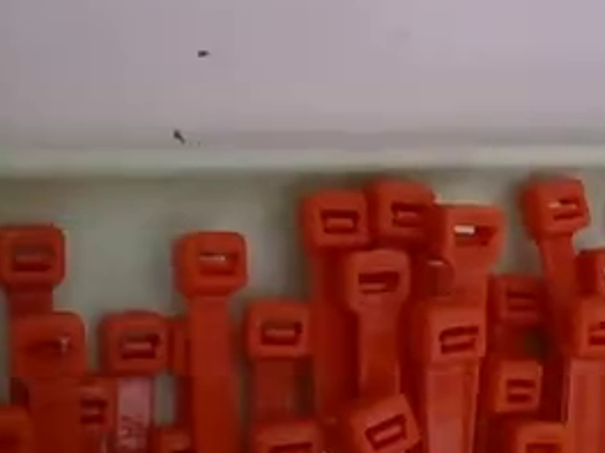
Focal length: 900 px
(1) From the viewpoint of this shot, is the spot at (106, 226) under 8 inches away?
Solution: Yes.
(2) What depth does the camera see the spot at (587, 42) at (inches)? Reply in plain English.
Solution: It's 6.3 inches away.
(3) Give me the range from the camera to the tray at (224, 175). Report lengths in inches. Reply in plain English.
Solution: It's about 5.0 inches away.
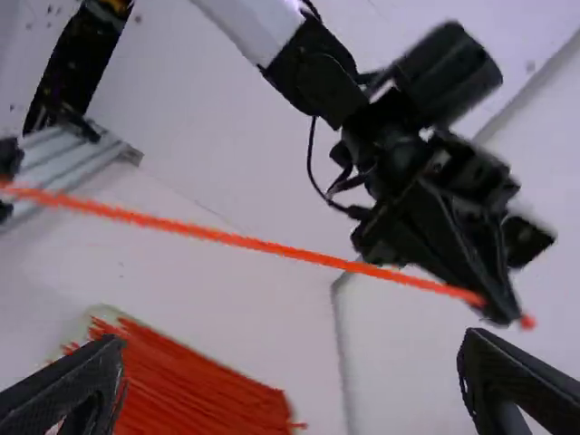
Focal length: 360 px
(4) From the viewpoint of this shot, is the spot at (402, 191) under 4 inches away?
Solution: No.
(5) What depth does the camera see the spot at (288, 319) at (inches)? Reply in plain English.
Solution: It's 31.4 inches away.
(6) Give me the range from the camera to the spot at (10, 250). Report lengths in inches. Reply in plain English.
Solution: It's about 20.0 inches away.
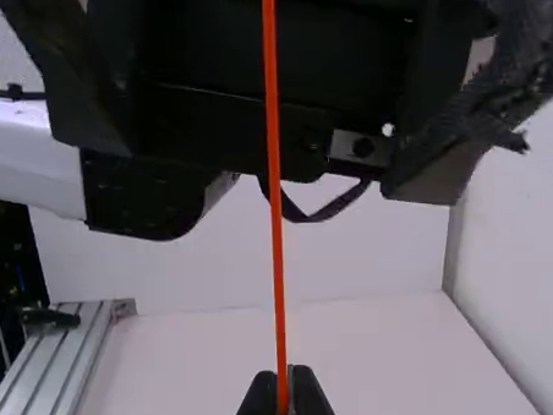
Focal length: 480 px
(7) From the viewpoint of this shot, is the spot at (466, 1) under 7 inches away?
Solution: Yes.
(8) What depth does the camera see the spot at (236, 381) at (inches)? Reply in plain English.
Solution: It's 29.5 inches away.
(9) Give me the range from the camera to the spot at (362, 234). Report lengths in inches. Reply in plain English.
Solution: It's about 36.2 inches away.
